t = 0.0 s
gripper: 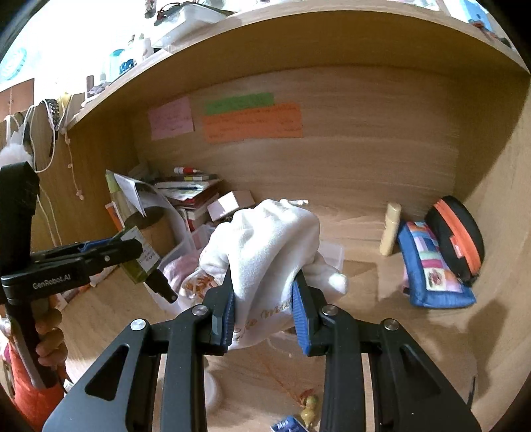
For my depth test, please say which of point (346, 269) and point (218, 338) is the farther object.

point (346, 269)

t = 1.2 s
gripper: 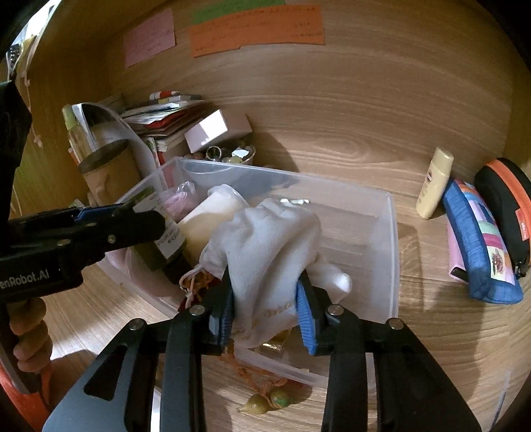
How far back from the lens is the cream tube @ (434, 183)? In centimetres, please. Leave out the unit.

19.4

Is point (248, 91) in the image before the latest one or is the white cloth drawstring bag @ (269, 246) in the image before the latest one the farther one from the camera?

point (248, 91) in the image before the latest one

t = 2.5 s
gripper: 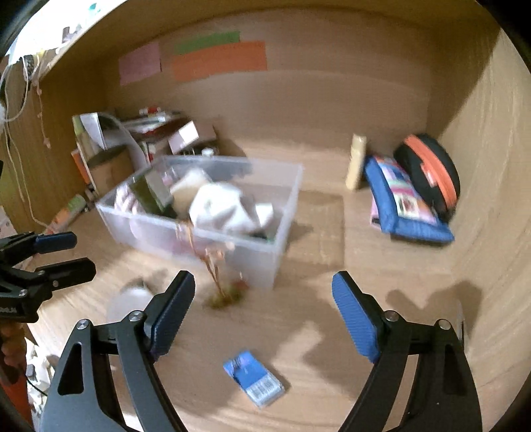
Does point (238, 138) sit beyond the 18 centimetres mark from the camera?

yep

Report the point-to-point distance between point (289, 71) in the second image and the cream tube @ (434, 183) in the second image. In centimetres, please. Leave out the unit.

24.4

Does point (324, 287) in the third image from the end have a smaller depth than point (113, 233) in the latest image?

yep

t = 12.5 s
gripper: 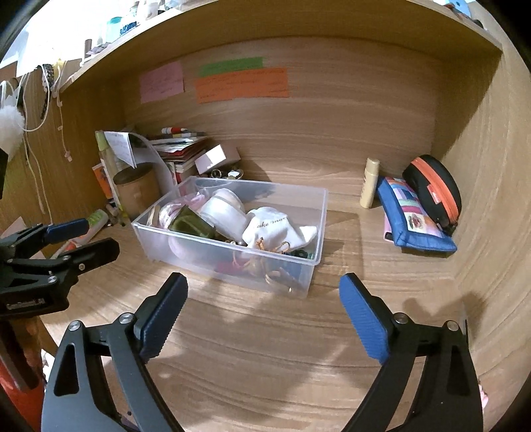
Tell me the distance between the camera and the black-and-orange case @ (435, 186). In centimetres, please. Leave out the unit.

22.8

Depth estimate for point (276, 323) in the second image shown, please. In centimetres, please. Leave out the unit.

10.1

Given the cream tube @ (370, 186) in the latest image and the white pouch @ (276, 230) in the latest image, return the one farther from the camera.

cream tube

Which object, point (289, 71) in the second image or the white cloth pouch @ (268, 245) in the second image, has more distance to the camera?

point (289, 71) in the second image

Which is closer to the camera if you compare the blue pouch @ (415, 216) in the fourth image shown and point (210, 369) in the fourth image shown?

point (210, 369) in the fourth image shown

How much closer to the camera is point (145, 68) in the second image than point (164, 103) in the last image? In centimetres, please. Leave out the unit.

14.2

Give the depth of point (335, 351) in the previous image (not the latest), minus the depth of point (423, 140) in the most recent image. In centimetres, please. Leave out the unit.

-15.6

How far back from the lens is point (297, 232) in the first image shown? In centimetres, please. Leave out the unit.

11.1

